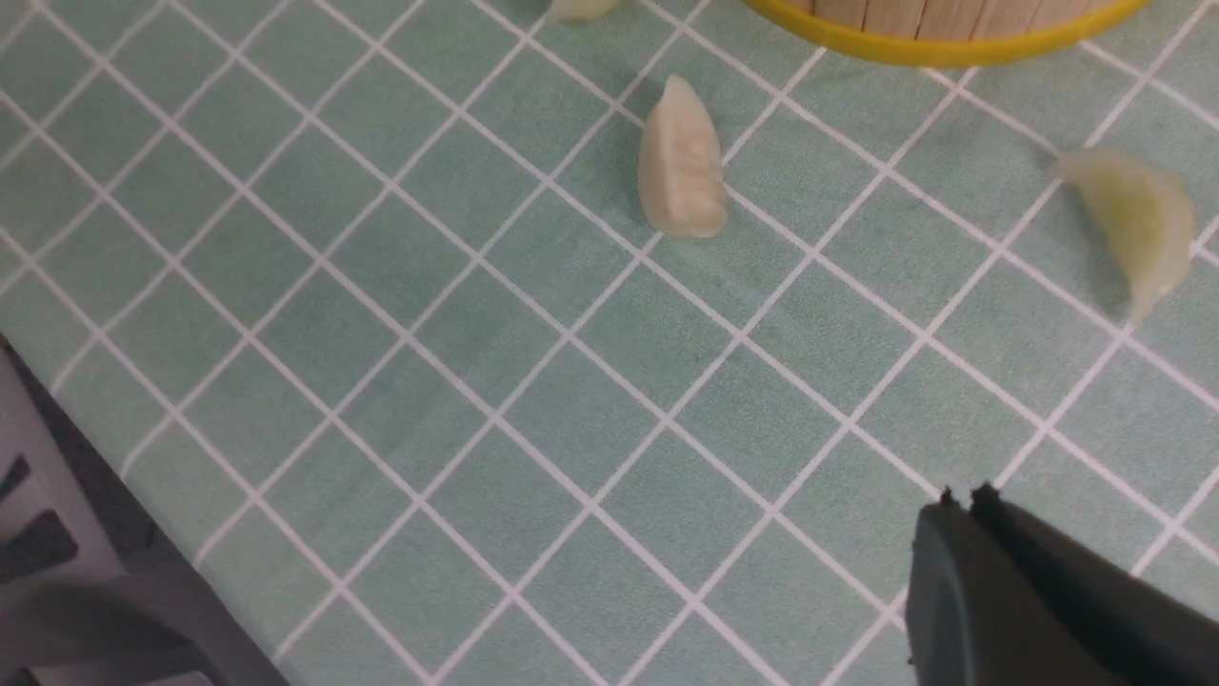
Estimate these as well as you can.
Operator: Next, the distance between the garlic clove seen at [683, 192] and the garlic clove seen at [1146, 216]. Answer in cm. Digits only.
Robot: 14.7
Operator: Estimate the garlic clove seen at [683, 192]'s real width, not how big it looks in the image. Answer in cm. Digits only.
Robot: 3.0
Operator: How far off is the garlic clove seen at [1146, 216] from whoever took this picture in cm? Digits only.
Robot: 27.4
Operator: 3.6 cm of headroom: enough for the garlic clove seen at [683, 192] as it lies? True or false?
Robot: true
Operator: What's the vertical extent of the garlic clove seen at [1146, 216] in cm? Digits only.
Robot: 2.7
